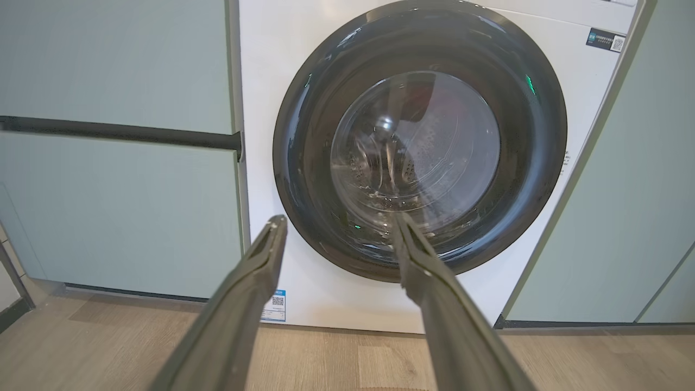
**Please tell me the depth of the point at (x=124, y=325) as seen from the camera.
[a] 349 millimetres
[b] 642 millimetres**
b

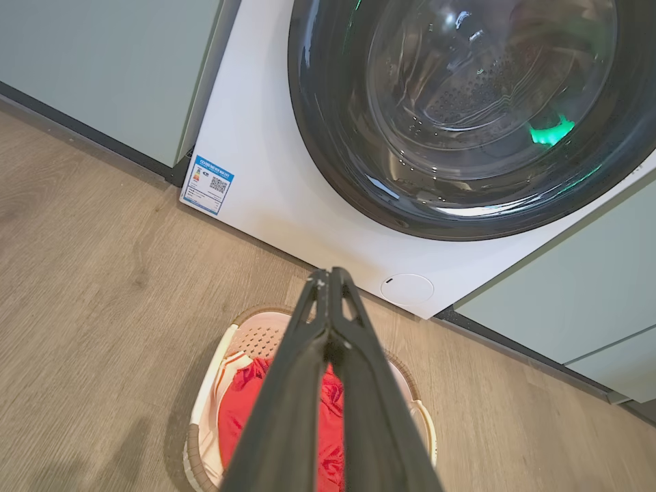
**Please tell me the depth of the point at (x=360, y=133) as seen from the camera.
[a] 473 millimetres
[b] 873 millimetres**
a

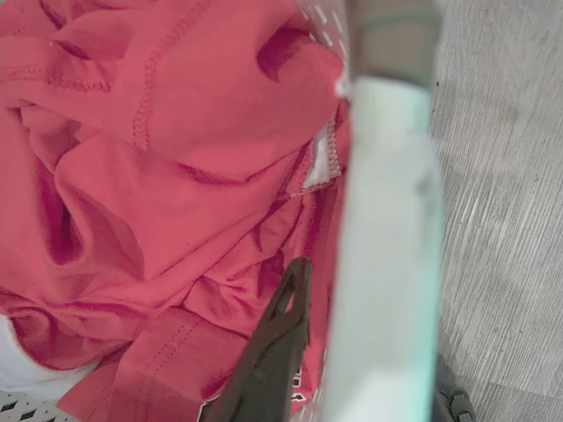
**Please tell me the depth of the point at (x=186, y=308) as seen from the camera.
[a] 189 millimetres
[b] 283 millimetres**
a

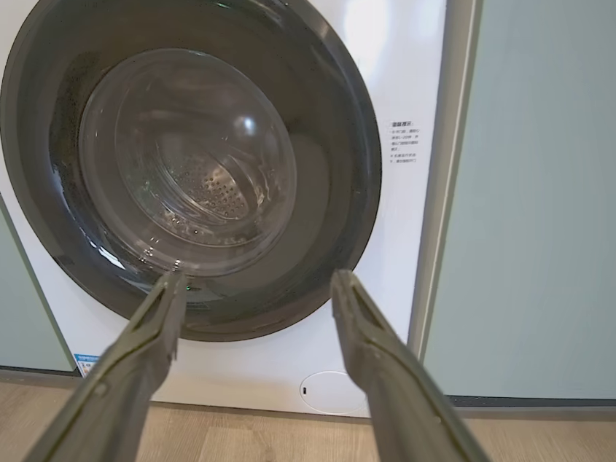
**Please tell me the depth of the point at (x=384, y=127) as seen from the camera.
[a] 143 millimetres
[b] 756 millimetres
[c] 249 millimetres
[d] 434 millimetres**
d

